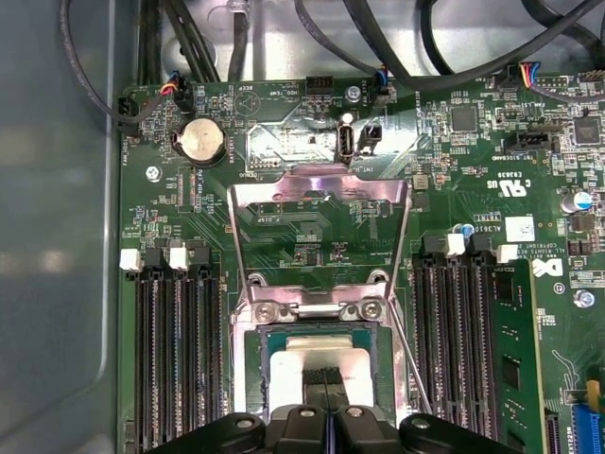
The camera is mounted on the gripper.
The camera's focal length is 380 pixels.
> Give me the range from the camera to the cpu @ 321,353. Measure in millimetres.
159 millimetres
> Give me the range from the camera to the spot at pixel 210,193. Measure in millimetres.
174 millimetres
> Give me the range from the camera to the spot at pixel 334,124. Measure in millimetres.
177 millimetres
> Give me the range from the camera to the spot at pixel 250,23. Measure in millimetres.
197 millimetres
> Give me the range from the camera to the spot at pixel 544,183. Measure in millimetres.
173 millimetres
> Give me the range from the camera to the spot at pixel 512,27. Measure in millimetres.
194 millimetres
